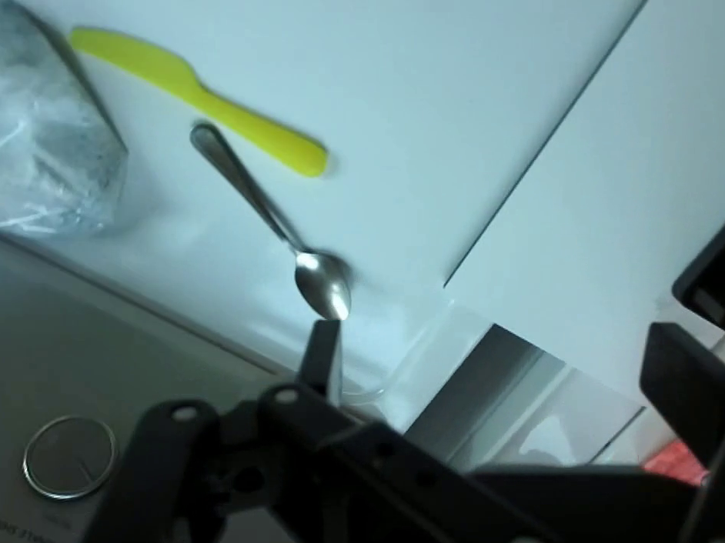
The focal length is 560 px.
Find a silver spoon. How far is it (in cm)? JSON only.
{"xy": [320, 275], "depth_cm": 41.1}
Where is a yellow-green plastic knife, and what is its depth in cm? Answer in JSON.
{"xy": [118, 48], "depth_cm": 35.2}
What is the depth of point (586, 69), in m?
0.35
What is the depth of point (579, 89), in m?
0.36
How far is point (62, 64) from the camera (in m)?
0.35
